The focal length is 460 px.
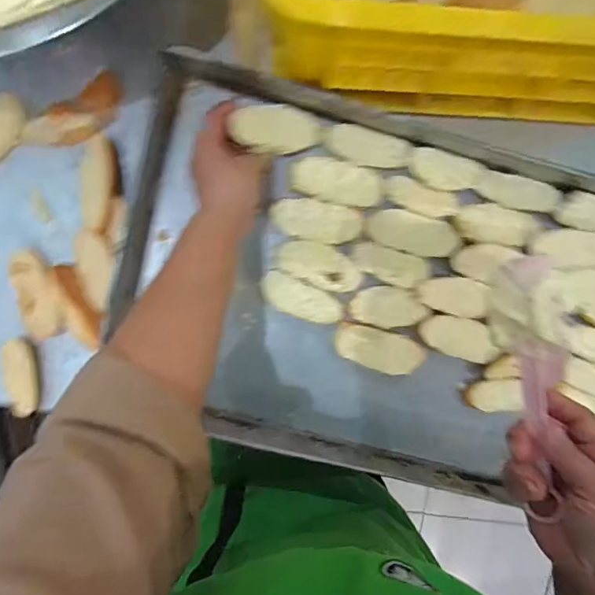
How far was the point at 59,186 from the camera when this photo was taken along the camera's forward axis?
519mm

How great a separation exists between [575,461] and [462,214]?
29.6cm

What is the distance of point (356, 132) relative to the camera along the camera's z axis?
49.7cm

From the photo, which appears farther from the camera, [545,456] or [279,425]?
[279,425]

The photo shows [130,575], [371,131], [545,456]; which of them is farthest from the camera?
[371,131]

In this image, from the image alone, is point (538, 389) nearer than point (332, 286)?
Yes

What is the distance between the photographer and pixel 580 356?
527 mm

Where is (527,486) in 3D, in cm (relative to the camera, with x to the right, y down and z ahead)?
(16.3, 13.4, 30.4)

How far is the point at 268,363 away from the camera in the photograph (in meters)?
0.534

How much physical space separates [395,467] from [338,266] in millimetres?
237

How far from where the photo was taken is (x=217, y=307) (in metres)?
0.372

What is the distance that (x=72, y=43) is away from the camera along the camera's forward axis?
0.522 metres

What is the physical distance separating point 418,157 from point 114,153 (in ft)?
1.060

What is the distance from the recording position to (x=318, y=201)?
1.653ft

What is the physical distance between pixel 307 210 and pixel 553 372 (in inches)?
11.61

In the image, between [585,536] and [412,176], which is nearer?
[585,536]

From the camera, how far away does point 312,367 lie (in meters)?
0.539

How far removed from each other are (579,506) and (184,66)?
0.498 meters

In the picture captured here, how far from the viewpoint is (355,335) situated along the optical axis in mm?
518

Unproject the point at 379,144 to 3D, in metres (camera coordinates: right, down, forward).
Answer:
(0.089, -0.158, 0.499)

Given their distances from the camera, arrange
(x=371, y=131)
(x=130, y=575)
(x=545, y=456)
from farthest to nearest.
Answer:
(x=371, y=131)
(x=545, y=456)
(x=130, y=575)

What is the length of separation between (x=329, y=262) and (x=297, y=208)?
0.068 m

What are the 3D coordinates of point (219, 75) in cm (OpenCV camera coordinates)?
(-7.4, -21.4, 47.5)
